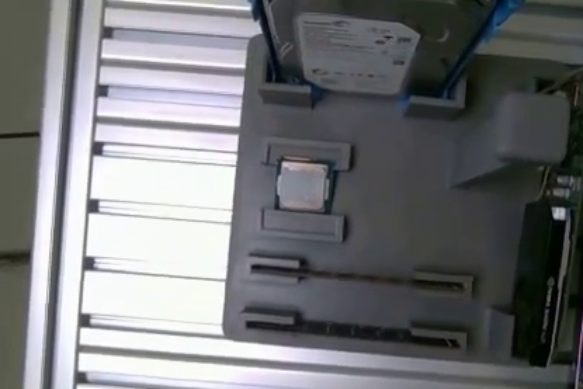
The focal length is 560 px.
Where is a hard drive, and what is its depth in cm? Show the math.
Position in the image: (363, 33)
Edge pixels: (250, 1), (496, 29)
Size in the image = √((496 − 250)² + (29 − 1)²) = 248 px
True size ≈ 11.1 cm
Depth = focal length × true size / size in the image = 560 × 11.1 / 248 = 25.1 cm
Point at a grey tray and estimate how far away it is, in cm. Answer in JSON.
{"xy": [424, 228], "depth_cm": 37.1}
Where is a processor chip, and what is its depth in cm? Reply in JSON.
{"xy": [304, 184], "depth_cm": 36.3}
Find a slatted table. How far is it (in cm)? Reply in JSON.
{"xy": [159, 385], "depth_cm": 38.1}
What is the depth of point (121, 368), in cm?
38.0
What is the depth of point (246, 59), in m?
0.373
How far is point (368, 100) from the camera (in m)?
0.370
